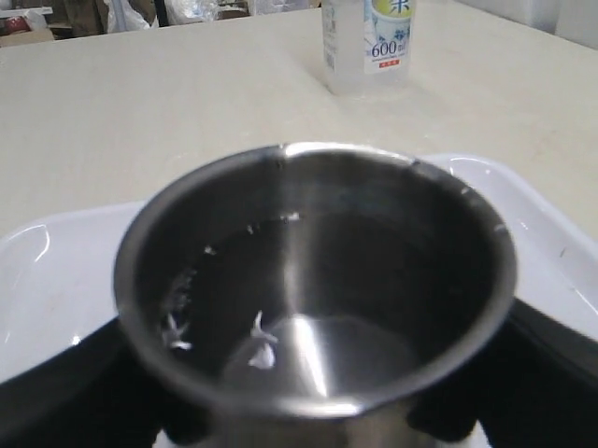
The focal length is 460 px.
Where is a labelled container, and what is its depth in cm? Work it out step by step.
Position in the image: (369, 41)
Edge pixels: (323, 47), (409, 47)
Size in pixels = 409 - 323 = 86 px
Physical size ≈ 6.7 cm
Depth = focal length · physical size / size in pixels = 460 · 6.7 / 86 = 35.8 cm
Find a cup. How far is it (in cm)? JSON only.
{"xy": [318, 279], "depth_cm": 13.7}
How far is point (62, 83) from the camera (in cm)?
43.6
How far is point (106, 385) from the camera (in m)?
0.078
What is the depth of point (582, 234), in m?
0.205
